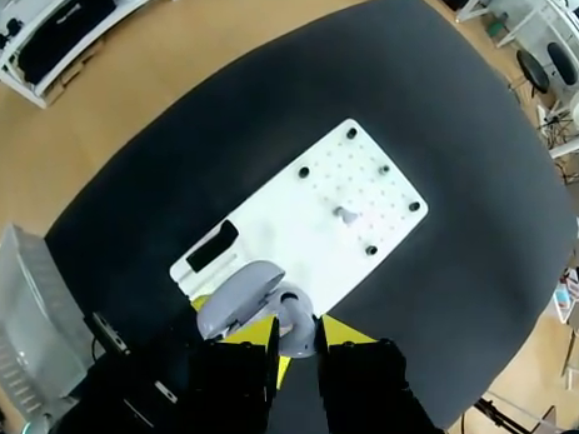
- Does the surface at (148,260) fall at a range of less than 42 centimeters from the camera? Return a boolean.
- true
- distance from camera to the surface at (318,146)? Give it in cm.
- That's 31.3 centimeters.
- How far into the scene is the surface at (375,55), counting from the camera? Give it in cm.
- The depth is 34.1 centimeters.
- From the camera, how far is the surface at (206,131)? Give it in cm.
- It's roughly 31.8 centimeters from the lens.
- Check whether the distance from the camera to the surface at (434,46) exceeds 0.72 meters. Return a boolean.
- false
